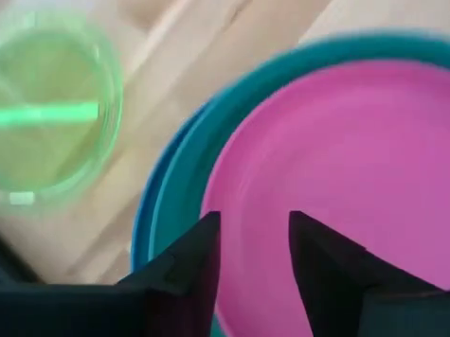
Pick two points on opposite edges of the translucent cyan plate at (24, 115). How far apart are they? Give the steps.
Real span ≈ 14.9 cm
Edge pixels: (24, 14), (24, 206)
Span in pixels = 206 − 14 = 192 px
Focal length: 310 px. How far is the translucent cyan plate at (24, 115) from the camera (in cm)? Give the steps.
Distance from the camera = focal length × real span / span in pixels = 310 × 14.9 / 192 = 24.1 cm
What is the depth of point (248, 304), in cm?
18.0
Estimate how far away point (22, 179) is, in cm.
22.5
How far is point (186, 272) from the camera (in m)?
0.06
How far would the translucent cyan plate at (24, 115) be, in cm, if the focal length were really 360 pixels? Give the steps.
Distance from the camera = focal length × real span / span in pixels = 360 × 14.9 / 192 = 27.9 cm
